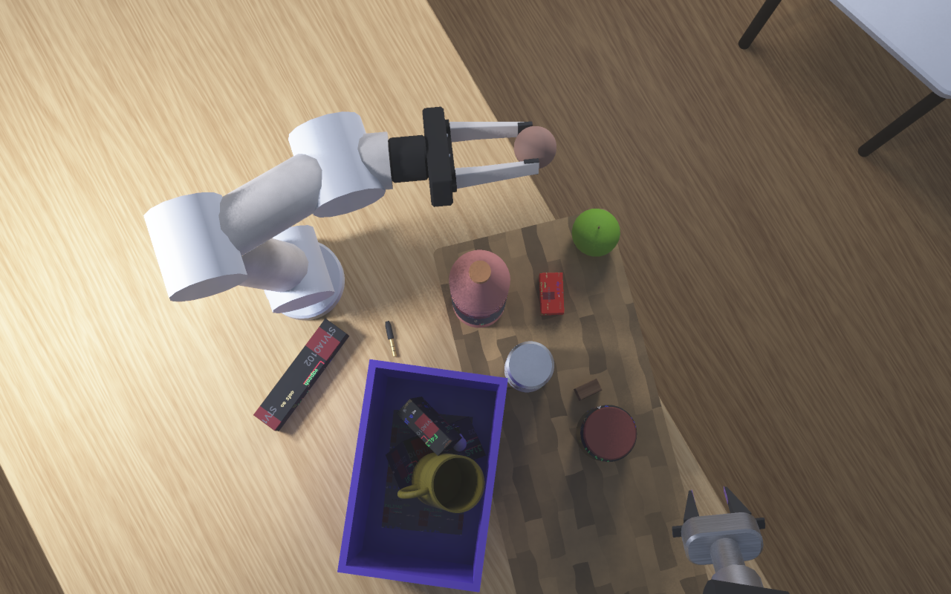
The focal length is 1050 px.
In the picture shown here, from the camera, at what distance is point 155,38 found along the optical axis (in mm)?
1800

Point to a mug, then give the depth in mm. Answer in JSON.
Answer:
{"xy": [449, 482], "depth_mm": 1569}

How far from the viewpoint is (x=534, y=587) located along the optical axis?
1.68 metres

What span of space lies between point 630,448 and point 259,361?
2.016 feet

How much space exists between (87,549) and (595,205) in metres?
1.34

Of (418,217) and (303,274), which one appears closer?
(303,274)

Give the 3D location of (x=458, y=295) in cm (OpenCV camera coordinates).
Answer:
(-2.5, -0.2, 149.7)

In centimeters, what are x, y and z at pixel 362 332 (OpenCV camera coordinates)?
(-18.5, 5.8, 173.2)

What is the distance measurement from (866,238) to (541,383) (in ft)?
3.93

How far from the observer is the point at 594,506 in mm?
1694

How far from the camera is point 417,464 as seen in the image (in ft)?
5.09

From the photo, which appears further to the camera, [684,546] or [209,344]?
[209,344]

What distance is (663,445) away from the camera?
170.8cm

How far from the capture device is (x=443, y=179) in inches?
52.71

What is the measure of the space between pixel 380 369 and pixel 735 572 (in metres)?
0.57

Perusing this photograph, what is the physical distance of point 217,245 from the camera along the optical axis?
127.3 centimetres

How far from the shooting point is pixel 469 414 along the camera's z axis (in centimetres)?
171.1

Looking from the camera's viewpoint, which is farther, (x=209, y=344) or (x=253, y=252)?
(x=209, y=344)
